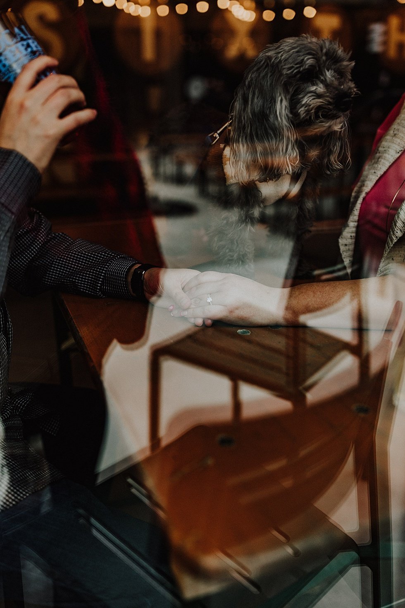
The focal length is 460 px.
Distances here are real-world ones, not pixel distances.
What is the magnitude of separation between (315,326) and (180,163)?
1.01 m

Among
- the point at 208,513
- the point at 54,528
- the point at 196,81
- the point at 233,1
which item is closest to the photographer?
the point at 208,513

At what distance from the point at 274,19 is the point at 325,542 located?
1136 mm

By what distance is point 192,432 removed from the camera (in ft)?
2.01

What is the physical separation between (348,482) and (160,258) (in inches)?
27.7

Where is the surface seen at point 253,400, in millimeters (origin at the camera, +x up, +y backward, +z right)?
(-138, -657, 73)

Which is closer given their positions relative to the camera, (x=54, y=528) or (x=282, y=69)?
(x=54, y=528)

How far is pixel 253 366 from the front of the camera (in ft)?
2.34

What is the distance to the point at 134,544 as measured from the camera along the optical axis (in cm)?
63

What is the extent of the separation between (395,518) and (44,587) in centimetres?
52

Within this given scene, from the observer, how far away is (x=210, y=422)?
62 centimetres

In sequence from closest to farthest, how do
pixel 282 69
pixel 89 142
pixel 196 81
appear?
1. pixel 282 69
2. pixel 89 142
3. pixel 196 81

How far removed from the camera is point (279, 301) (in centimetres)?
81

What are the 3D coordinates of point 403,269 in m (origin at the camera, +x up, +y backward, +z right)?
(0.06, -0.82, 0.36)

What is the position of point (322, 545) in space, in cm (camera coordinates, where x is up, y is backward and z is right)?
(-33, -63, 16)

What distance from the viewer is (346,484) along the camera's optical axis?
24.8 inches

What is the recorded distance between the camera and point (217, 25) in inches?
69.7

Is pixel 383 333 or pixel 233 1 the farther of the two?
pixel 233 1

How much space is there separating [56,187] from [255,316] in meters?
1.21

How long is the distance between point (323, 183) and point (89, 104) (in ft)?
1.88

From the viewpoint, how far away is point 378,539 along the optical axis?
70 centimetres

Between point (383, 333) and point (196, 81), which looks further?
point (196, 81)

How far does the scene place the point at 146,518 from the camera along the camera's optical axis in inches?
24.0
